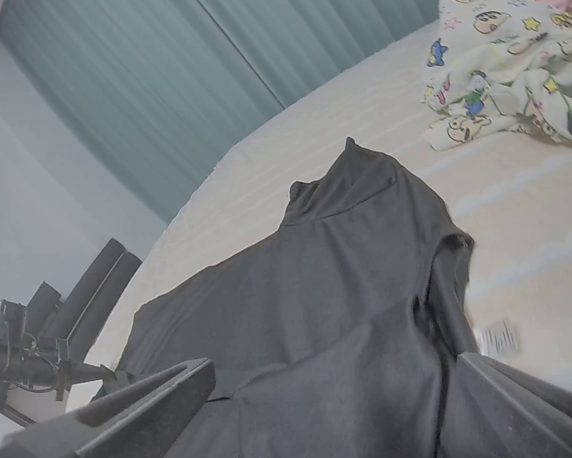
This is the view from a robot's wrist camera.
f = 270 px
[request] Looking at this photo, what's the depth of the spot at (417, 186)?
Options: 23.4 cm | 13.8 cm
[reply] 23.4 cm
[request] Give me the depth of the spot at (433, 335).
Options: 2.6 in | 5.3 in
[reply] 5.3 in
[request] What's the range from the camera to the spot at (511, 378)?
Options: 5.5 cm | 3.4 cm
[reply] 5.5 cm
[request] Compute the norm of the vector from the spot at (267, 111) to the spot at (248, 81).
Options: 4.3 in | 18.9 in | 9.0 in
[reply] 9.0 in
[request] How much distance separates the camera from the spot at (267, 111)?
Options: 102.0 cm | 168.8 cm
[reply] 168.8 cm
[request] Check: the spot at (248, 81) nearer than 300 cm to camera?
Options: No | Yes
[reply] Yes
